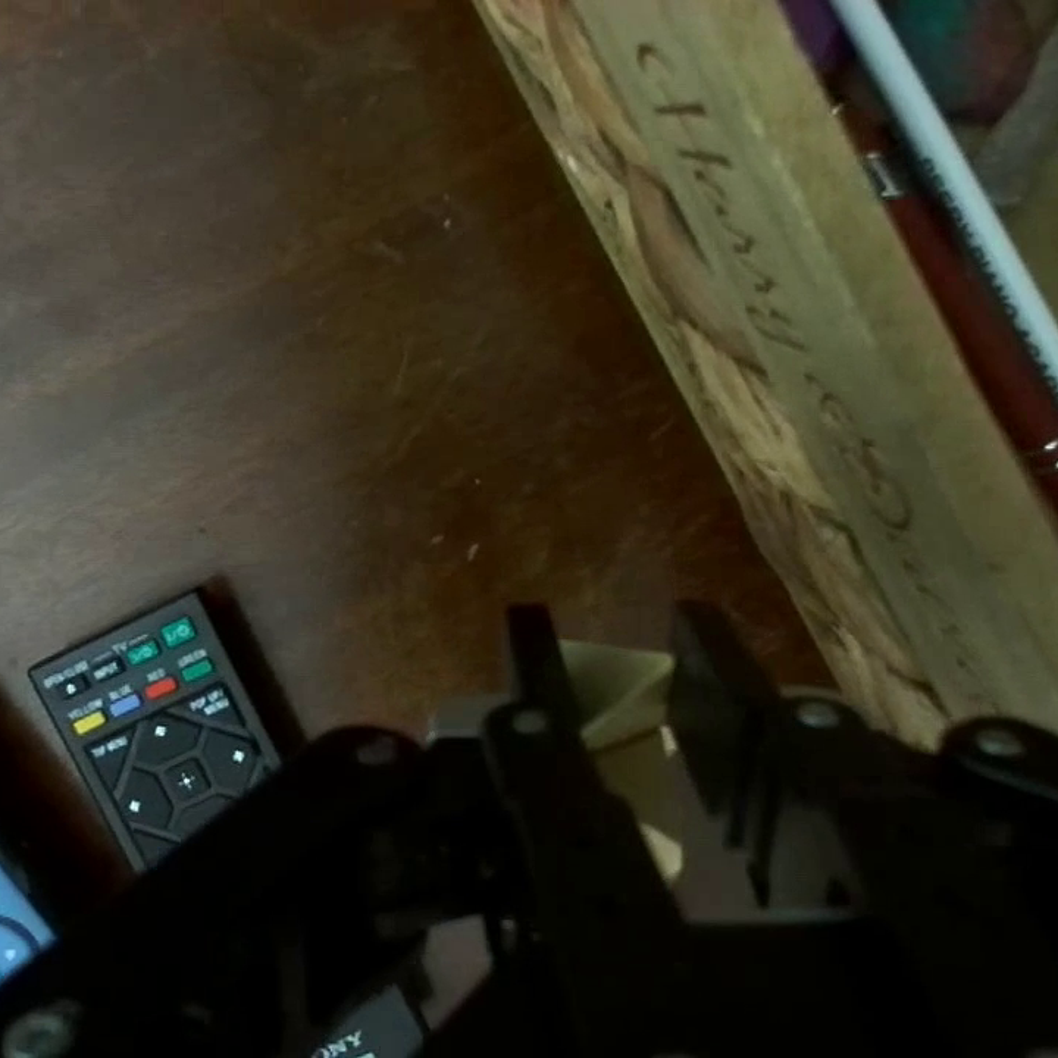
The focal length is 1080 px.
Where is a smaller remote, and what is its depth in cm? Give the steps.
Pixel: (144, 692)
Opposite edges: (81, 772), (244, 686)
Size in the image = sqrt((244 - 81)**2 + (772 - 686)**2) = 184 px
Real size ~ 4.4 cm
Depth = focal length * real size / size in the image = 1080 * 4.4 / 184 = 25.8 cm
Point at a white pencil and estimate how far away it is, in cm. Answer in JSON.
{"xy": [876, 41], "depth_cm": 22.8}
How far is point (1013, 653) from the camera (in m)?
0.162
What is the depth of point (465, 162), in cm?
26.0
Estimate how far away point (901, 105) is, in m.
0.231
